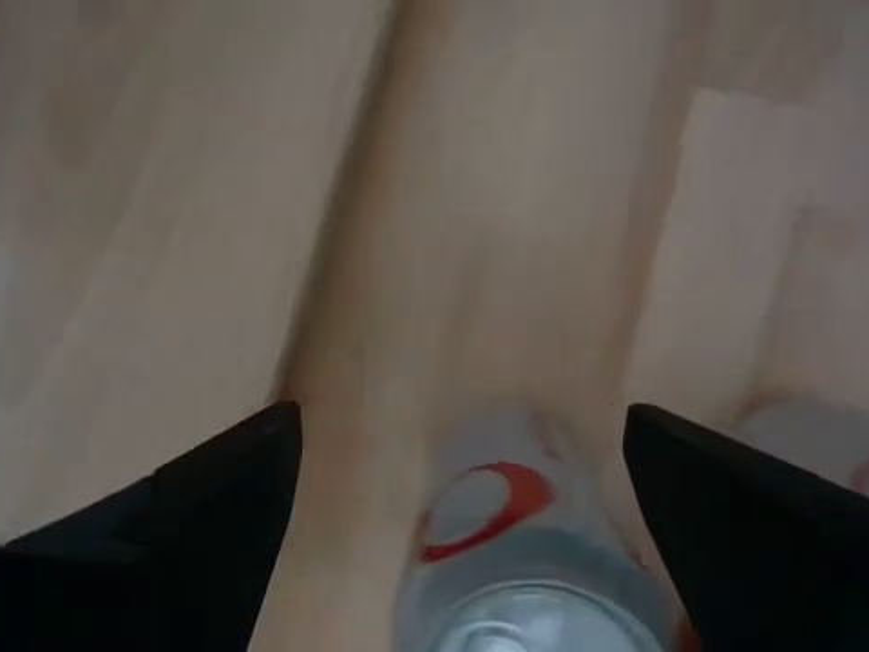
Give the vertical distance between the gripper's pointing direction and the slim can @ (525, 582) in the hand-mounted camera view.
Answer:
Down by 0.036 m.
How far must I translate sideways so my jaws align with the slim can @ (525, 582)?
Answer:
Right by 0.013 m.
